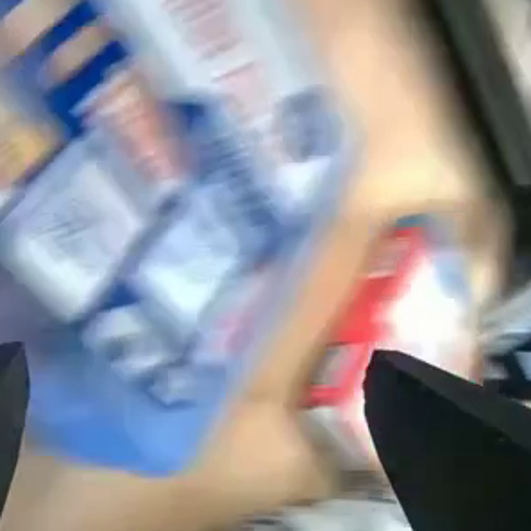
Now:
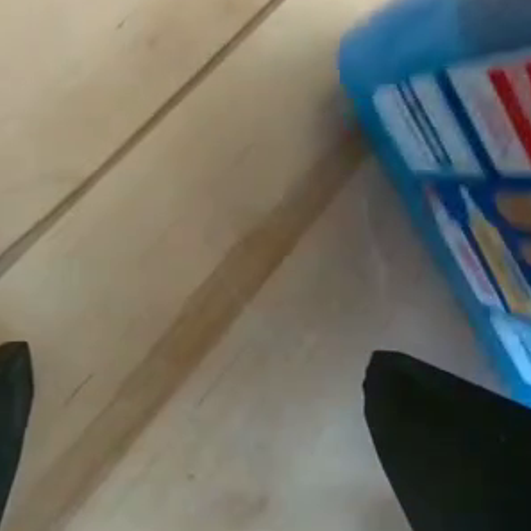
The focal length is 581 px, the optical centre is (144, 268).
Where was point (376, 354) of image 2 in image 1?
on the gripper
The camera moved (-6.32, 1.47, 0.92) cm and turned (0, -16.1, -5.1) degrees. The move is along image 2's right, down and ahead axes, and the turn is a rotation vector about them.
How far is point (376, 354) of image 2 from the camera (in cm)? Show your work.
Match in image 1: it moves with the camera, so can't triangulate
Depth: about 10.4 cm
